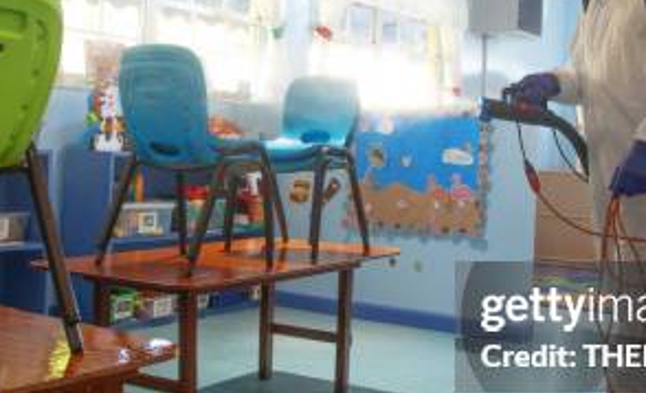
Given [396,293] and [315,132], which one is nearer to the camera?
[315,132]

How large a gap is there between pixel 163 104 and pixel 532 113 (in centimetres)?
108

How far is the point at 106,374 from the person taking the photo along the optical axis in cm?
143

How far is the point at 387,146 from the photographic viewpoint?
14.5 feet

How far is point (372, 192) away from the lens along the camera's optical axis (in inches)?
177

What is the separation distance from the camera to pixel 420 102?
23.1ft

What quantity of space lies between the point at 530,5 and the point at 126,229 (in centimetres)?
485

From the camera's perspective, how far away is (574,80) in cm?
268

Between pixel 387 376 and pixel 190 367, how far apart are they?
4.09 feet

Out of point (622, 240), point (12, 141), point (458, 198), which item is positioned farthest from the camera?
point (458, 198)

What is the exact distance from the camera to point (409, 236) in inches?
173

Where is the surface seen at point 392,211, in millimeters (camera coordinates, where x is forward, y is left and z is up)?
(4434, -359, -79)

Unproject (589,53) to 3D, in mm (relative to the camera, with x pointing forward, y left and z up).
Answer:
(2649, -829, 443)

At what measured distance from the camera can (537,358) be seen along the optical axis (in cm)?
371

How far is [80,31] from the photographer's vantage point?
444 centimetres

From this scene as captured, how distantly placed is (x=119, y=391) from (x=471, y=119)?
298cm

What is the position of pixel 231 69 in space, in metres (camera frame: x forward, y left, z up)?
(5.36, 0.57, 0.80)

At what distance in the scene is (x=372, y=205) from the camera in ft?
14.7

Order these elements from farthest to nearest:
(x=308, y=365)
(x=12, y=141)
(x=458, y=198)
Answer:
(x=458, y=198), (x=308, y=365), (x=12, y=141)

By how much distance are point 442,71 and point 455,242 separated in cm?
343

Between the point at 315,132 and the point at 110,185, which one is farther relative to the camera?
the point at 110,185

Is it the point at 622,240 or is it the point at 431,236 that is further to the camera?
the point at 431,236

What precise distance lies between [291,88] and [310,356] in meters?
1.19
